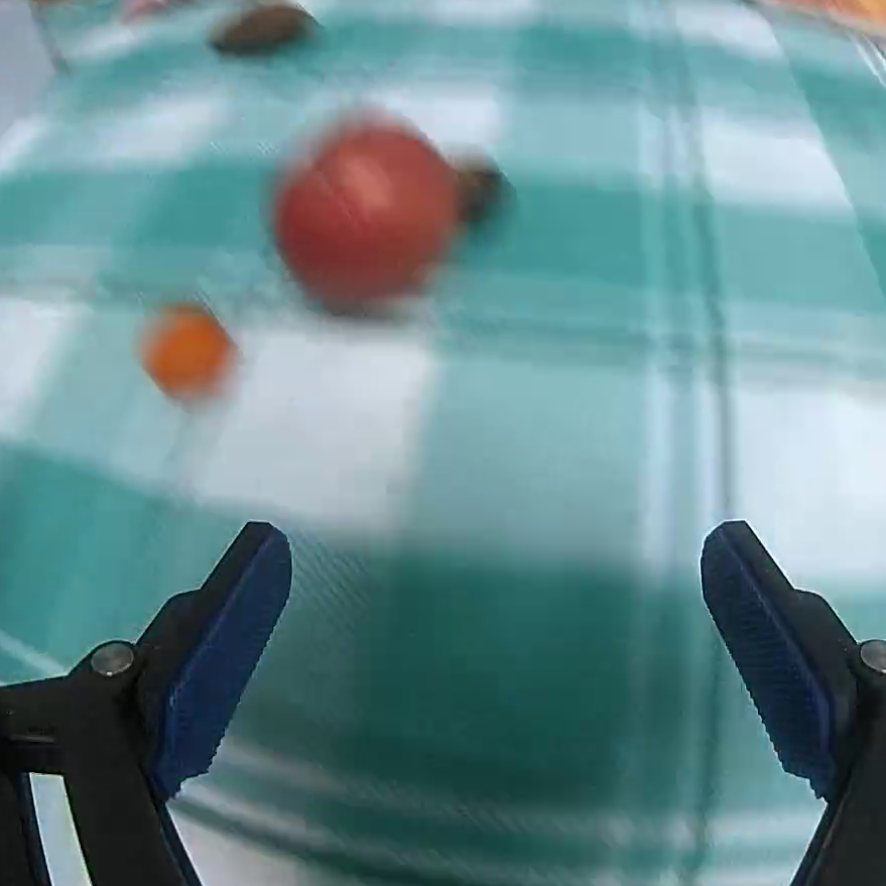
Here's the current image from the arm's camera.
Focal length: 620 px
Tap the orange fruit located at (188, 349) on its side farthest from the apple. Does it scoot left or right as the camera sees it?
right
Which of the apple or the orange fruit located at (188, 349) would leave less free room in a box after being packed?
the apple
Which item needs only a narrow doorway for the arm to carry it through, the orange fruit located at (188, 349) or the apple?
the orange fruit
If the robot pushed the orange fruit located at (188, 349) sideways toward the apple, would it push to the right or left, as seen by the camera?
right
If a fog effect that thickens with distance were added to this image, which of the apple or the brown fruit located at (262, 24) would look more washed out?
the brown fruit
